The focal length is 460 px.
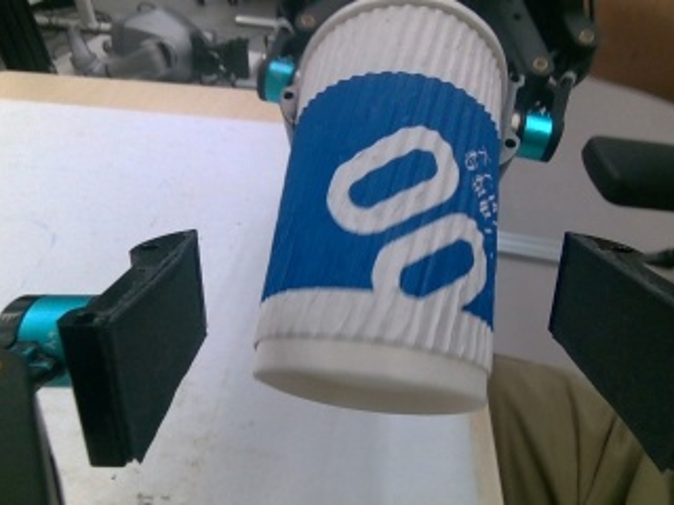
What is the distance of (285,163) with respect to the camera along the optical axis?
438 mm

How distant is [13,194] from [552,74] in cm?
41.7

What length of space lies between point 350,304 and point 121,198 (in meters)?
0.366

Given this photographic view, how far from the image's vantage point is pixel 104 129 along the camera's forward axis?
18.51 inches

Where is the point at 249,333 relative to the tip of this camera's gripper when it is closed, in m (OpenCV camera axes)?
(-0.066, 0.045, 0.181)

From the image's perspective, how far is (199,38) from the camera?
71.48 inches

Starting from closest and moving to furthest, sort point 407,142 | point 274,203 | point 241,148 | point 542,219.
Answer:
point 407,142
point 274,203
point 241,148
point 542,219

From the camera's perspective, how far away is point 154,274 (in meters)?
0.081

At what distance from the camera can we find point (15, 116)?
0.480 m

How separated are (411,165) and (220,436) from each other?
0.202 m

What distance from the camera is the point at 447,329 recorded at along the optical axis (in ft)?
0.253

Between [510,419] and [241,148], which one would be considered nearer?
[510,419]

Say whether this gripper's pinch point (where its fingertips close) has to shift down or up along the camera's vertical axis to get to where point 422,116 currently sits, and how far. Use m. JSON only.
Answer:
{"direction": "up", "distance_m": 0.039}

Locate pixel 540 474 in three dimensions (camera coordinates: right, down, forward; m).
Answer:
(0.143, 0.157, 0.320)

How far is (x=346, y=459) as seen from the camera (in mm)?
239

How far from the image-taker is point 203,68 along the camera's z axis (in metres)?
1.843

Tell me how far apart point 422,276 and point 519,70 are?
0.118 metres

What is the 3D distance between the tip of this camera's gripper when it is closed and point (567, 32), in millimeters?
122

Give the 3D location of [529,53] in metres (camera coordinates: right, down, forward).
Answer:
(0.068, -0.070, 0.161)

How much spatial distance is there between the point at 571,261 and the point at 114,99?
566 millimetres

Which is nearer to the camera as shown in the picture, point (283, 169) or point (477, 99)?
point (477, 99)

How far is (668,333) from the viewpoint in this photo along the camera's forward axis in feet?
0.237

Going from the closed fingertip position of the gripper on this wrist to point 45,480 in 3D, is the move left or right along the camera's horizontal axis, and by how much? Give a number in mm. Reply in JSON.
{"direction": "left", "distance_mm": 39}

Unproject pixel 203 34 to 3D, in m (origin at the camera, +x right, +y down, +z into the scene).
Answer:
(-0.541, -0.882, 1.841)

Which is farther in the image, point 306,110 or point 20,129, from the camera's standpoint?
point 20,129

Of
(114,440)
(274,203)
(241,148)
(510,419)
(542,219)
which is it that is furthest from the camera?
(542,219)

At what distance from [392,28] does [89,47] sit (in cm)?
234.9
